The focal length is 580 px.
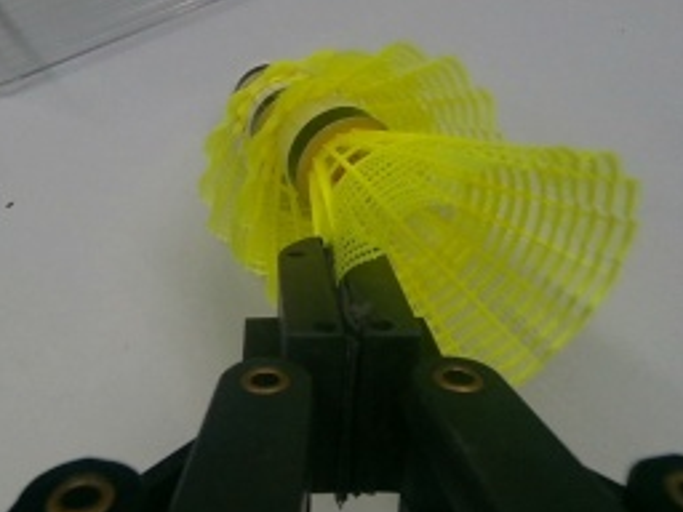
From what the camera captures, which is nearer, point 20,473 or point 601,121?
point 20,473

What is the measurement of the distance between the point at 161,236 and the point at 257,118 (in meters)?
0.05

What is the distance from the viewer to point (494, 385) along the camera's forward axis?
74 mm

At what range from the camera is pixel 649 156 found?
0.677 feet

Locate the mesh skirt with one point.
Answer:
(460,209)

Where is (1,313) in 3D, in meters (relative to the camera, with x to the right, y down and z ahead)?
(-0.100, 0.017, 0.160)

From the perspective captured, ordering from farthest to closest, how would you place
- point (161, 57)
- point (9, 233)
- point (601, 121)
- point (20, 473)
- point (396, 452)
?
point (161, 57), point (601, 121), point (9, 233), point (20, 473), point (396, 452)

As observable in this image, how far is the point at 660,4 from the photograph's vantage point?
0.27 meters

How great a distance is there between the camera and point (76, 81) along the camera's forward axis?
0.23 m

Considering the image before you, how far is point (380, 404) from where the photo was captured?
3.11 inches

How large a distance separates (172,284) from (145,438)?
0.05m

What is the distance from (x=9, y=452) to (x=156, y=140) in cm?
11.9

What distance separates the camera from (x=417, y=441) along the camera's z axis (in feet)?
0.24

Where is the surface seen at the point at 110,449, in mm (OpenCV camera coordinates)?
(-56, 47, 137)

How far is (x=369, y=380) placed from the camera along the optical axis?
0.08m

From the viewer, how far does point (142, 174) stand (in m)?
0.20
